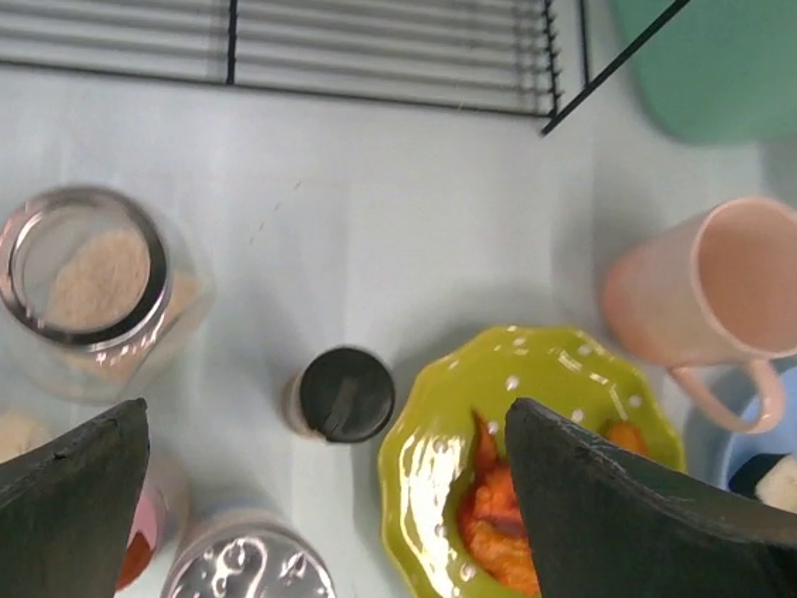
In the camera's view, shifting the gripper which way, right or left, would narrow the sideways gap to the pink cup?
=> right
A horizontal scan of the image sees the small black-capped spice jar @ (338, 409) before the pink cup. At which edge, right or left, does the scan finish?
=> right
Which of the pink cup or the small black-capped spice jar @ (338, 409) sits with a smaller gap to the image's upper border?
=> the pink cup
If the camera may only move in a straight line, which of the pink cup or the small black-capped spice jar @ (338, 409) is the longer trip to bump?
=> the pink cup
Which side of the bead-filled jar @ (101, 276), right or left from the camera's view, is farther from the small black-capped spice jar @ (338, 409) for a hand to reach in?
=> left
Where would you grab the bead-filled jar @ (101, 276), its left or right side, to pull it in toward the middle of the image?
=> right
